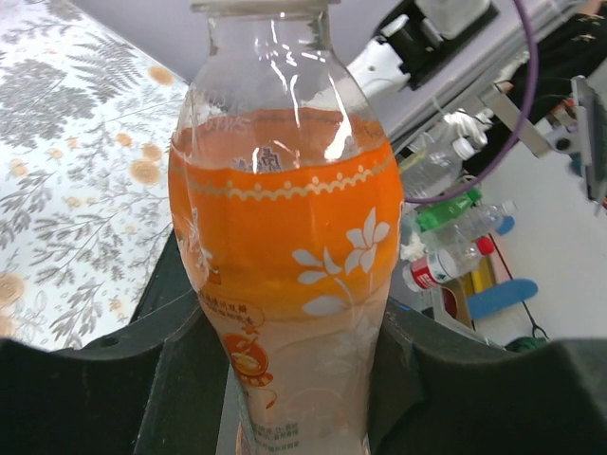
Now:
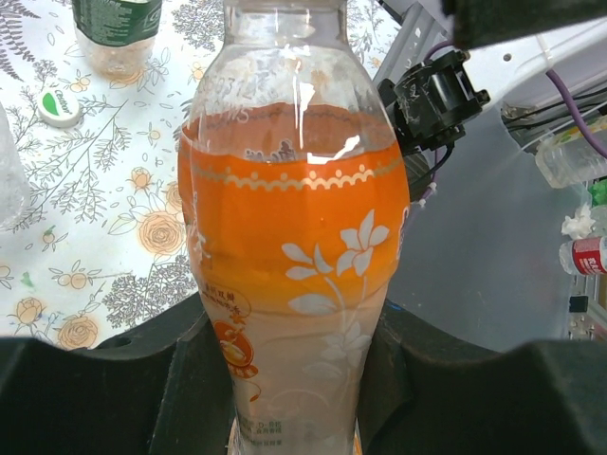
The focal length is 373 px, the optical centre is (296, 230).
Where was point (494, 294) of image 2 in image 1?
hidden
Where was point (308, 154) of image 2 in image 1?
moved
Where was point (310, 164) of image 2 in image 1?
moved
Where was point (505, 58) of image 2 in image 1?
hidden
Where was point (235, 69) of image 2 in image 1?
moved
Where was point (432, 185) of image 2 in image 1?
hidden
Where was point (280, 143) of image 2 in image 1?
moved
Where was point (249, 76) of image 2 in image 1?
moved
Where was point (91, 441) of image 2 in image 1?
on the gripper
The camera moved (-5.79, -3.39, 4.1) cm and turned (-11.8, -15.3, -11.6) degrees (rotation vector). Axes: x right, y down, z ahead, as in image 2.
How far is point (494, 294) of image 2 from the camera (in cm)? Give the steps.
Same point in image 1: hidden, so can't triangulate
Depth ≈ 54.8 cm
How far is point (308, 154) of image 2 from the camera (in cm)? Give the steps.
Same point in image 1: it moved, so can't triangulate
Depth ≈ 6.9 cm
